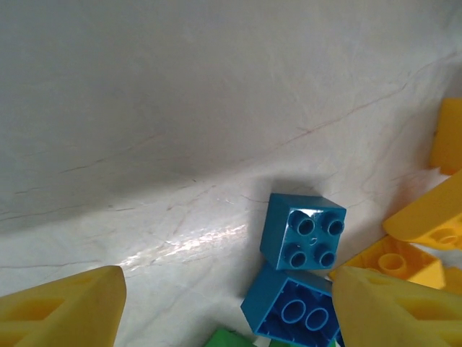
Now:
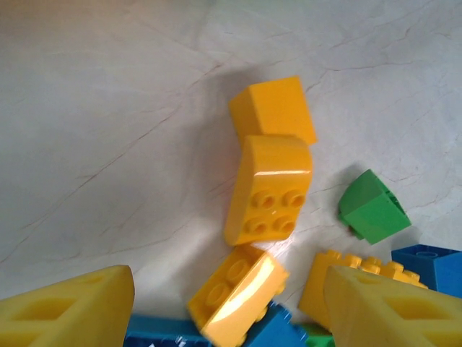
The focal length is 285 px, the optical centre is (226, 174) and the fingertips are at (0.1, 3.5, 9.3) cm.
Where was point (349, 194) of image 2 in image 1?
out of view
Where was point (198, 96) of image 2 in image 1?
[423, 82]
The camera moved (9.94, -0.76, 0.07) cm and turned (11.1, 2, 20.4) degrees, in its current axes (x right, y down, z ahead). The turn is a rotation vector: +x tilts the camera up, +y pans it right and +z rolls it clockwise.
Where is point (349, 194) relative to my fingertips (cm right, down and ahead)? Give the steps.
Match in image 1: out of view, so can't triangulate
Estimated depth: about 19.2 cm
Right of the camera = (x - centre x) * depth / focal length = (349 - 226) * 19.2 / 285 = 8.3 cm
Down from the camera = (y - centre y) * depth / focal length = (194 - 174) * 19.2 / 285 = 1.3 cm
Offset = (right, down, depth) - fingertips = (8.3, 1.3, 19.2) - (0.1, 3.5, 9.3) = (8.2, -2.2, 9.9) cm
If I closed now, would that point be between the fingertips? no
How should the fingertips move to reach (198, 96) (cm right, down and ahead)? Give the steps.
Match in image 1: (423, 82)
Lens distortion: small
Corrected for the turn = (423, 82) rotated by (-11.1, -2, -20.4) degrees = (366, 85)
Parallax in x = 366 - 198 = 168 px
Pixels from centre = 366 - 226 = 140 px
Depth = (focal length * move right - pixels from centre * move ahead) / parallax = (285 * 9.94 - 140 * 0.07) / 168 = (2832.9 - 9.8) / 168 = 2823.1 / 168 = 16.8 cm
Right of the camera = (x - centre x) * depth / focal length = (198 - 226) * 16.8 / 285 = -1.7 cm
Down from the camera = (y - centre y) * depth / focal length = (96 - 174) * 16.8 / 285 = -4.6 cm
Offset = (right, down, depth) - fingertips = (-1.7, -4.6, 16.8) - (0.1, 3.5, 9.3) = (-1.8, -8.1, 7.5) cm
If I closed now, would that point be between the fingertips? no
